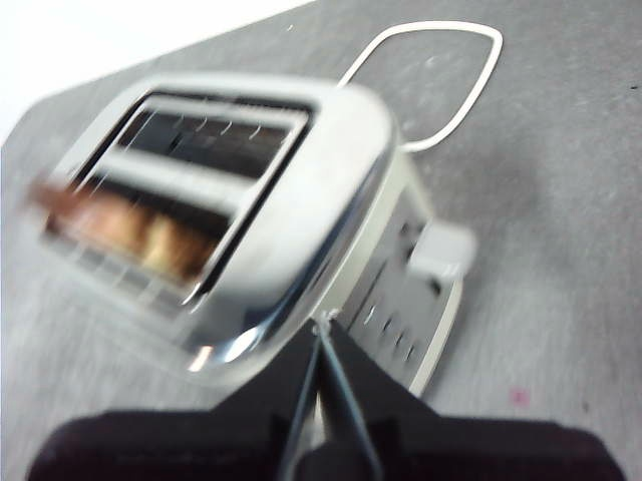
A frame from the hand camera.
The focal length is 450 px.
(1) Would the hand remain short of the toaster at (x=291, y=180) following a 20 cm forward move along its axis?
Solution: No
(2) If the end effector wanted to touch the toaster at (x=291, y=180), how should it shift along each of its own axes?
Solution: 1.7 cm to the left, then 2.2 cm up, then 9.0 cm forward.
